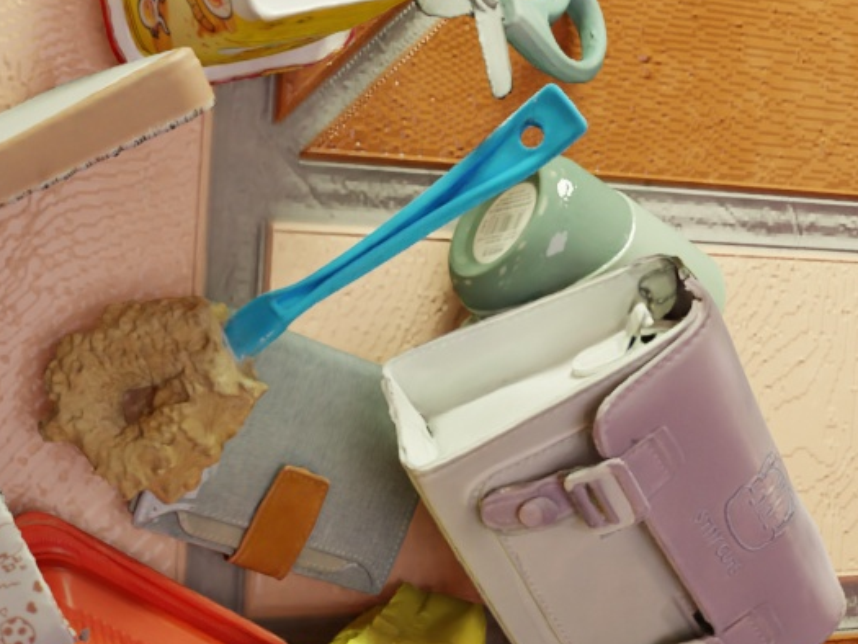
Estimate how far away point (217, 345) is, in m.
0.59
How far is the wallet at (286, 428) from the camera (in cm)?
66.2
